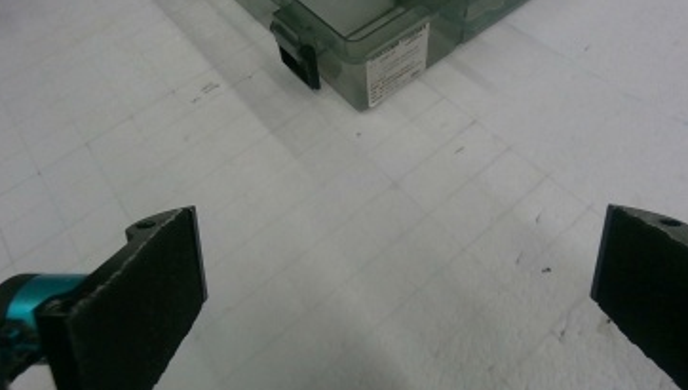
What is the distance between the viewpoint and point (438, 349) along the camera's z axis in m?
0.138

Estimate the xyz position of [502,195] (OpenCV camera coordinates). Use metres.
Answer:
(0.064, 0.000, 0.164)

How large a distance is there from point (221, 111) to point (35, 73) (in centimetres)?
12.0

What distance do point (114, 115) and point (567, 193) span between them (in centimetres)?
21.3

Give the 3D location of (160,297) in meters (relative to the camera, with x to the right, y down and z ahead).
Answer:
(-0.034, 0.019, 0.077)

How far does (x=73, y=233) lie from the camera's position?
0.583 feet

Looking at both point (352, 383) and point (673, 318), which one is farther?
point (352, 383)

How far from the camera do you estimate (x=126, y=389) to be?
66 millimetres

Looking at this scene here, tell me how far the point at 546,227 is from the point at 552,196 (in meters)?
0.014

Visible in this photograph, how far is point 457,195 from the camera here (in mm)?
166

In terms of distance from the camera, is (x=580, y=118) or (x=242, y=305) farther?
(x=580, y=118)

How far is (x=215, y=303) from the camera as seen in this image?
0.155 metres

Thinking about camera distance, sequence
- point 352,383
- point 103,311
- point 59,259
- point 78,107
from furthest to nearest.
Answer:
point 78,107, point 59,259, point 352,383, point 103,311

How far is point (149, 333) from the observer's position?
7.3cm

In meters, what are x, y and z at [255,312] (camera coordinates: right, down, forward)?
(-0.032, 0.043, 0.151)

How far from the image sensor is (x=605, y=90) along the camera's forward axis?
7.27 inches

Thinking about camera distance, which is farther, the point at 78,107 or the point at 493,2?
the point at 78,107

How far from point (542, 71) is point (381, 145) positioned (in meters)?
0.087

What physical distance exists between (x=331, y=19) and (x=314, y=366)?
17.6 centimetres

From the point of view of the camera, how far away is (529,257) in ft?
0.492

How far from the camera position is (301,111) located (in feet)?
0.649

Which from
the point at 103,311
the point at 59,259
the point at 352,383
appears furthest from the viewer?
the point at 59,259

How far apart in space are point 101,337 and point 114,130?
171 millimetres
